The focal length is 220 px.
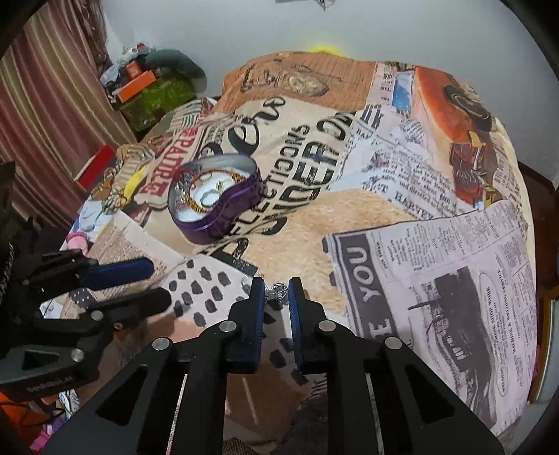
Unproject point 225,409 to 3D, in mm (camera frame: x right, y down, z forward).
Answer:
(-26, 98, 87)

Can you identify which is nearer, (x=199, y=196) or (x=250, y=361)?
(x=250, y=361)

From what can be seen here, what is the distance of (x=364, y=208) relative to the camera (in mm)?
166

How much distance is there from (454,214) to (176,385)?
0.269m

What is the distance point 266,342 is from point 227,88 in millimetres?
612

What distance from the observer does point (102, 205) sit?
24.16 inches

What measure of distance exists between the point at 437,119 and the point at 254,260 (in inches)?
19.93

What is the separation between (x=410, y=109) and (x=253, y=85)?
0.381 meters

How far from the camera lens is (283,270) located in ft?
0.473

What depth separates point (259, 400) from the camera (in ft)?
0.301

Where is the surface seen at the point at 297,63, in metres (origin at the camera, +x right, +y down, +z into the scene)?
(0.072, -0.488, 0.484)

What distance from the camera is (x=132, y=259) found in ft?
0.426

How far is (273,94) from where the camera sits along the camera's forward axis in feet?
1.231

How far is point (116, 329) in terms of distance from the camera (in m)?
0.087

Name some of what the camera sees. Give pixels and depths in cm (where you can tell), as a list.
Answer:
- striped curtain (42, 105)
- small silver earring (280, 291): 13.6 cm

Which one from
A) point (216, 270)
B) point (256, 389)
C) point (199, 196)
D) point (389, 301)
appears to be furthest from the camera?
point (199, 196)

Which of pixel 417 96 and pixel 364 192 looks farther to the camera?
pixel 417 96

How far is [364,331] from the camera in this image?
112 mm
